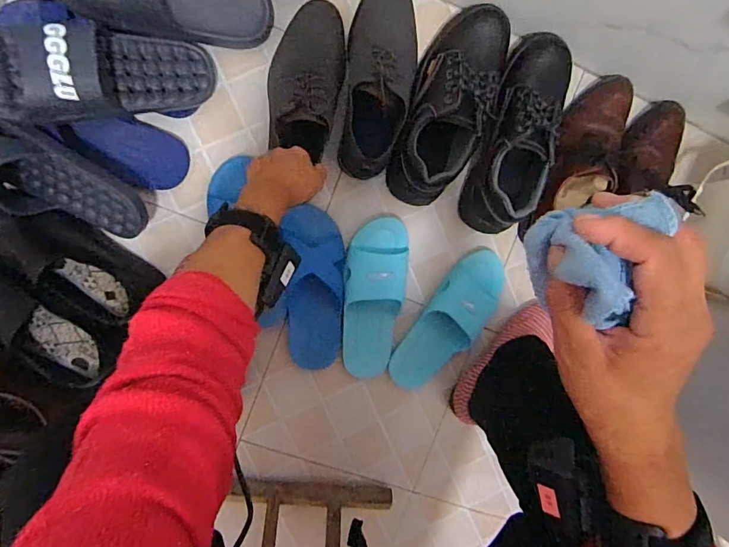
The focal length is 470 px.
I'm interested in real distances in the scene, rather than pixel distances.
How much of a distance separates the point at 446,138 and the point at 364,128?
11.0 centimetres

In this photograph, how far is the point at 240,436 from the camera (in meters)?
0.755

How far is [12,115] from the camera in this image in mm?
557

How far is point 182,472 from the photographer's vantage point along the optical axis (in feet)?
0.817

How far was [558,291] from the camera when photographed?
242 mm

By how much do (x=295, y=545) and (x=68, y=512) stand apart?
60.7cm

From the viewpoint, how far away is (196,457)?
26.2cm

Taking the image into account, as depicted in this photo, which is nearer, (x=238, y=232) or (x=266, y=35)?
(x=238, y=232)

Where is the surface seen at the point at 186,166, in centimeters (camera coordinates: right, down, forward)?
(-26.5, -15.9, 69.7)

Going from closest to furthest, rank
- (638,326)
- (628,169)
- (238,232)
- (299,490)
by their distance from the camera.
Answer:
(638,326)
(238,232)
(628,169)
(299,490)

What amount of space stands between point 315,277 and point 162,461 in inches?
18.15

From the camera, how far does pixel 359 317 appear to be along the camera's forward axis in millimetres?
723

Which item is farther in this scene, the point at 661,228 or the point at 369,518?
the point at 369,518

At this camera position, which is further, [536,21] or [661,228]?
[536,21]

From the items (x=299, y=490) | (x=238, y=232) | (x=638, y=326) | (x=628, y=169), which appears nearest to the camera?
(x=638, y=326)

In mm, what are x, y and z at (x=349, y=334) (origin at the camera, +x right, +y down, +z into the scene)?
(-23, 96, 735)

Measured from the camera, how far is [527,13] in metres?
0.690

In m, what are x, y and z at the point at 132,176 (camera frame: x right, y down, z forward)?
(-0.327, -0.137, 0.662)

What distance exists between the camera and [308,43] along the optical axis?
679 mm

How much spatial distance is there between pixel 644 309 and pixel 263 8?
642 mm

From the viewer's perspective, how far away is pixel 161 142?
2.223 ft

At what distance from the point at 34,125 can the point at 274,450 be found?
1.882ft

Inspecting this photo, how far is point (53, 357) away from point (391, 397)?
0.510 m
